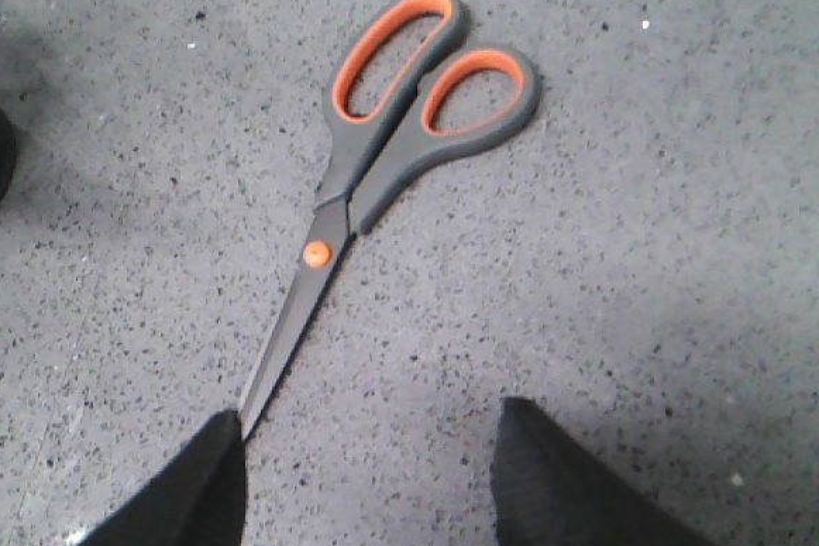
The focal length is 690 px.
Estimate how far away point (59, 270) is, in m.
0.28
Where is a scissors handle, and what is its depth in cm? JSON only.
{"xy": [419, 146], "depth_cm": 26.3}
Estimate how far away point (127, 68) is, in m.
0.31
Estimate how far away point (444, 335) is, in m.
0.25
